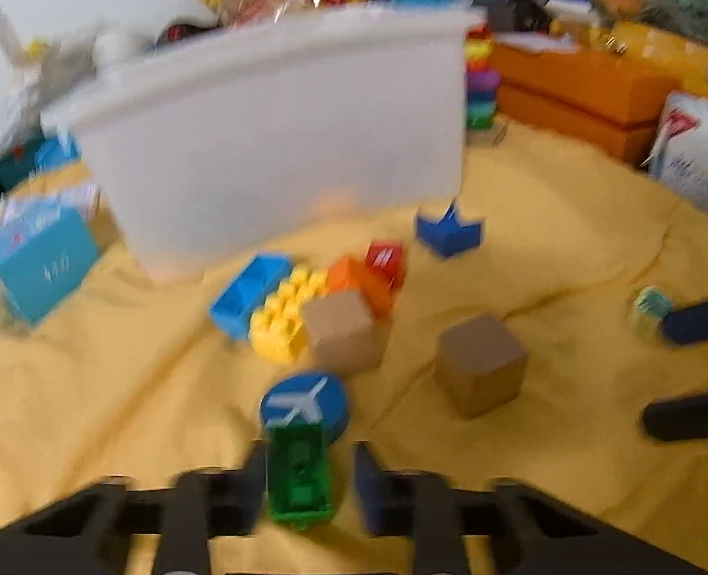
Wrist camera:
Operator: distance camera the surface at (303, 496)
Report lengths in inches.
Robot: Relative to the camera, the surface at (303, 496) sits at a depth of 5.7 in.
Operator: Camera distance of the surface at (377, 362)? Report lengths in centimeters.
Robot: The surface at (377, 362) lies at roughly 20.9 cm from the camera.
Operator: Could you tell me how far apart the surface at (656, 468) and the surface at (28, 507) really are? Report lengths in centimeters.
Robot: A straight line from the surface at (656, 468) to the surface at (28, 507) would be 28.5 cm long.
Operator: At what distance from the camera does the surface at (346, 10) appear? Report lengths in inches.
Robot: The estimated depth of the surface at (346, 10) from the camera is 14.2 in.
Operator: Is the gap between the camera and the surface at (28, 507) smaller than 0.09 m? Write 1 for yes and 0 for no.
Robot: 0
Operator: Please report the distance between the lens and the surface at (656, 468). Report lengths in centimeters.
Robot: From the viewpoint of this photo, the surface at (656, 468) is 14.6 cm away.
